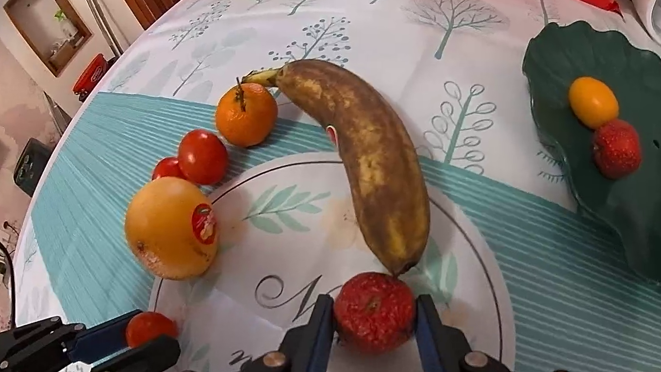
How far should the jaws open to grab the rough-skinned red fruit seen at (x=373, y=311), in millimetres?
31 millimetres
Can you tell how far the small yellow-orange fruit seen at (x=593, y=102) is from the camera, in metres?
0.131 metres
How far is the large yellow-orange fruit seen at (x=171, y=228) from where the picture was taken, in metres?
0.113 metres
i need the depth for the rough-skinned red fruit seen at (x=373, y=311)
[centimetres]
10.3 centimetres
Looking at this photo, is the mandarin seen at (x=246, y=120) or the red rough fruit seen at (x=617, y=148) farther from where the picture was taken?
the mandarin
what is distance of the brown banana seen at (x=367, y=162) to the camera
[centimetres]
11.7 centimetres
